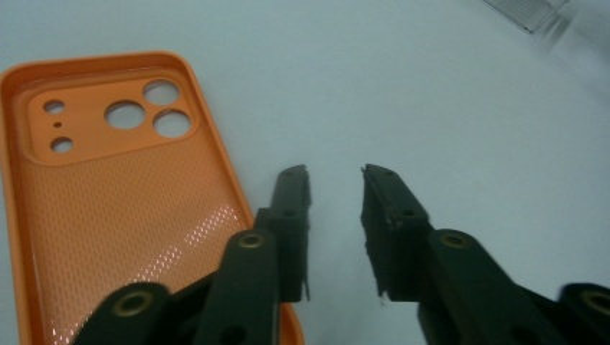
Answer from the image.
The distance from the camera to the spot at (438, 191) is 175 mm.
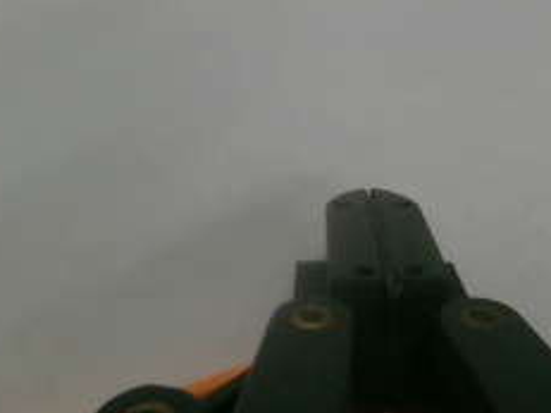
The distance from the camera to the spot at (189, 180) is 121 mm.
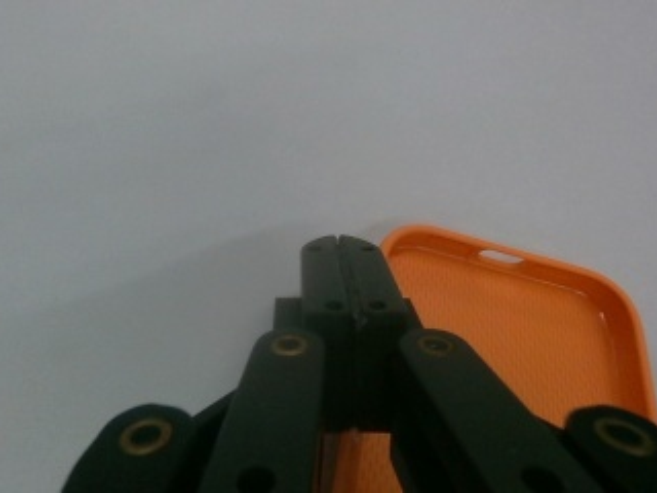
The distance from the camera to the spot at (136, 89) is 140 mm.
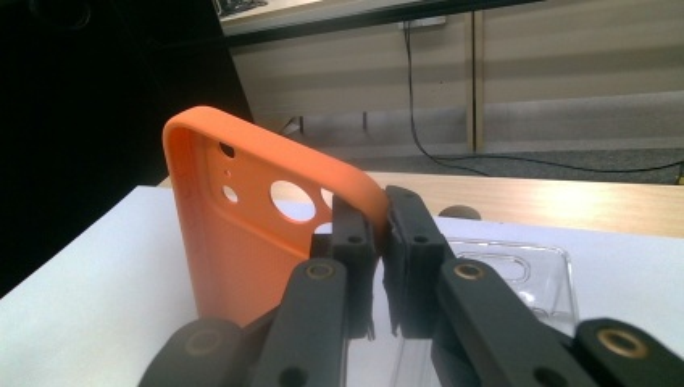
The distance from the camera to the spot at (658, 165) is 1301 mm.
